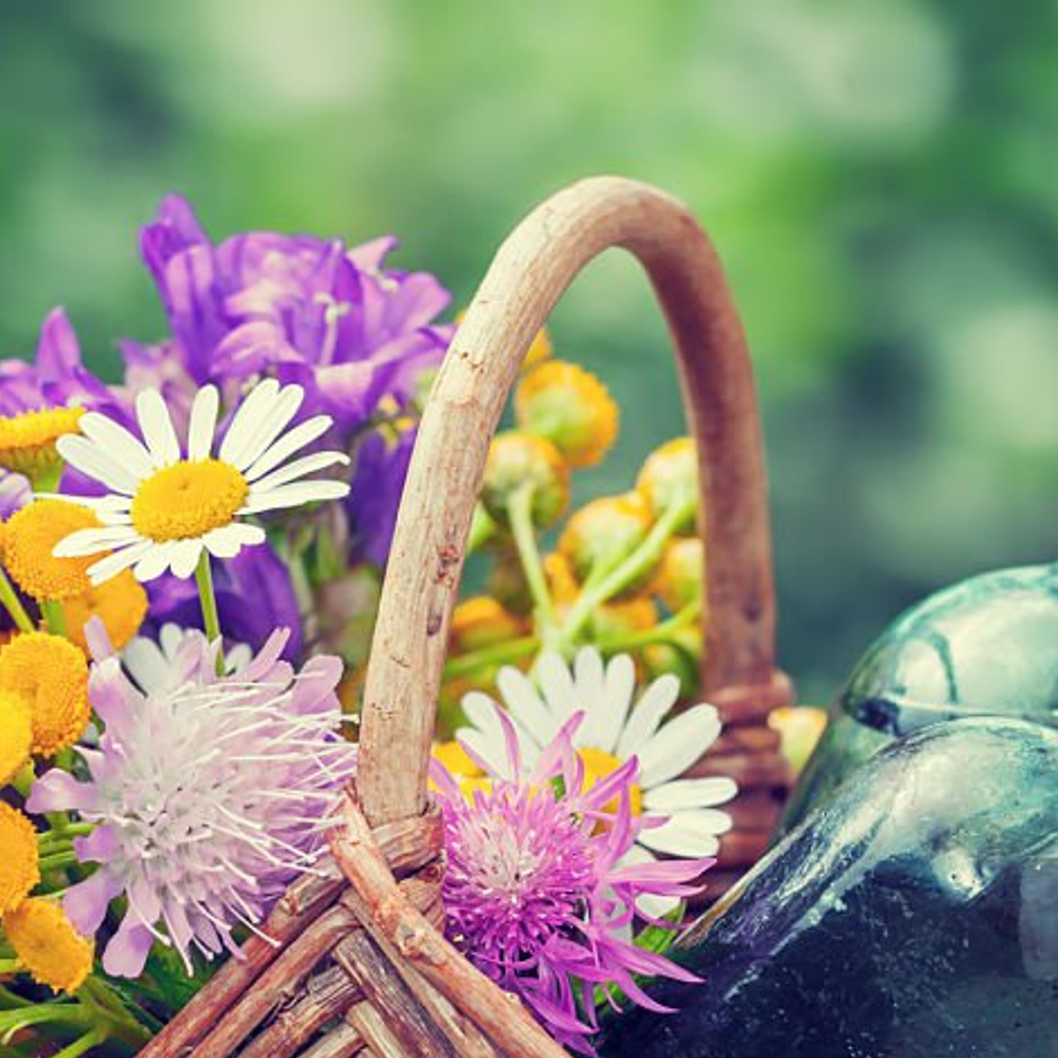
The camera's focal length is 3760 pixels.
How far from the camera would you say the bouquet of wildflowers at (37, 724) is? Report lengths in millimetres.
397 mm

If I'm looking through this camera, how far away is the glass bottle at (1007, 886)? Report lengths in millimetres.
414 mm

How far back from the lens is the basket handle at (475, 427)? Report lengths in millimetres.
410 mm

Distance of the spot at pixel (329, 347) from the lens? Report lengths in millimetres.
455 mm

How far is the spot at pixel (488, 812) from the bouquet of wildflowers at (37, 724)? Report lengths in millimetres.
54 mm

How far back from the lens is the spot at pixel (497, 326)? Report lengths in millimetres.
416 mm

